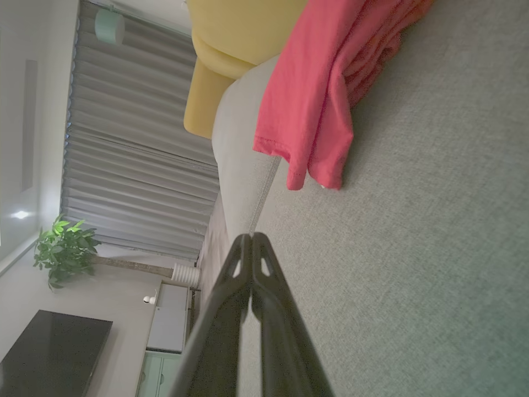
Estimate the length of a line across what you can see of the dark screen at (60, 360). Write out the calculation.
Real size ≈ 71.9 cm
Edge pixels: (8, 352), (95, 366)
Apparent size = √((95 - 8)² + (366 - 352)²) = 88 px
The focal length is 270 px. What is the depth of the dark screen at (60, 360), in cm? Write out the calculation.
Depth = focal length × real size / apparent size = 270 × 71.9 / 88 = 220.6 cm
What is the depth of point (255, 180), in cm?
63.2
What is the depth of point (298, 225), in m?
0.270
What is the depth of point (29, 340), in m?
2.345
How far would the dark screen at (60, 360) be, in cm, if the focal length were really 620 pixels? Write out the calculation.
Depth = focal length × real size / apparent size = 620 × 71.9 / 88 = 506.6 cm
